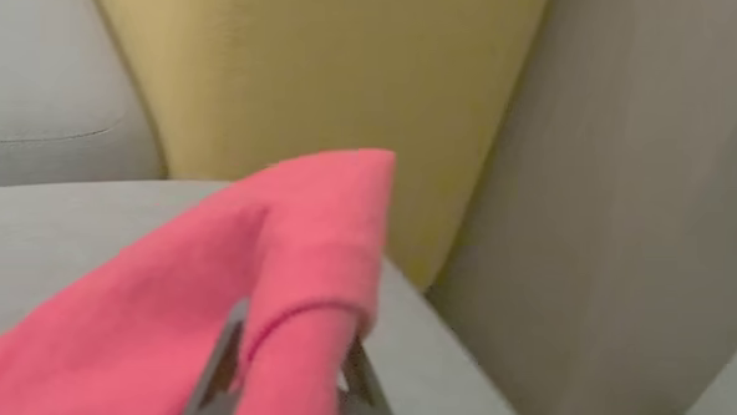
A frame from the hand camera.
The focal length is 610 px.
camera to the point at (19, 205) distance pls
about 327 millimetres
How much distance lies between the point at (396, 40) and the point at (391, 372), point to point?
about 288 millimetres
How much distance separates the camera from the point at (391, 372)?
about 284 millimetres
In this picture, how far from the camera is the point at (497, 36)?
about 527 millimetres
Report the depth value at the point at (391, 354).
about 296 millimetres
